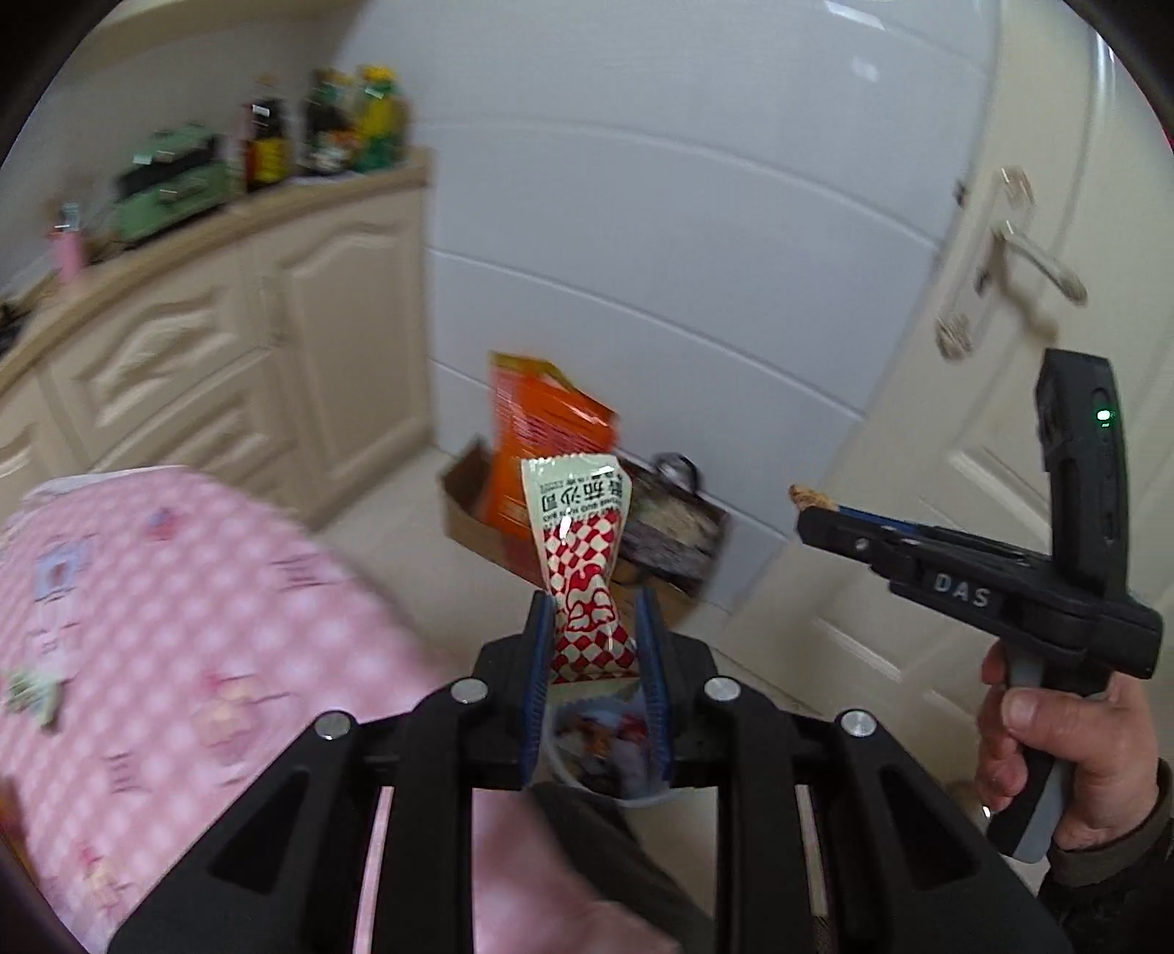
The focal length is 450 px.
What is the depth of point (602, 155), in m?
0.567
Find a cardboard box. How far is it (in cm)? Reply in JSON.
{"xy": [462, 485], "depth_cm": 101.6}
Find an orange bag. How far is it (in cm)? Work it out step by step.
Pixel: (544, 415)
Opposite edges: (497, 445), (609, 452)
Apparent span = sqrt((609 - 497)**2 + (452 - 445)**2) = 112 px
True span ~ 22.9 cm
Depth = focal length * true span / apparent span = 450 * 22.9 / 112 = 92.0 cm
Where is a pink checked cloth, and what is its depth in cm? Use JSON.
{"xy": [279, 647], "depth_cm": 15.8}
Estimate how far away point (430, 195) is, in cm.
76.0
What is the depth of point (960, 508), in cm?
47.4
